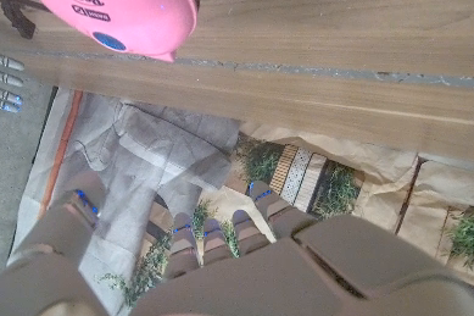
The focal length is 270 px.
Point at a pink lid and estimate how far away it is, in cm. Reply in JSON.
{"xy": [129, 4], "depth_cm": 15.8}
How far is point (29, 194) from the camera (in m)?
1.00
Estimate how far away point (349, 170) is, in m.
0.53
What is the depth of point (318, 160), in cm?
55.3
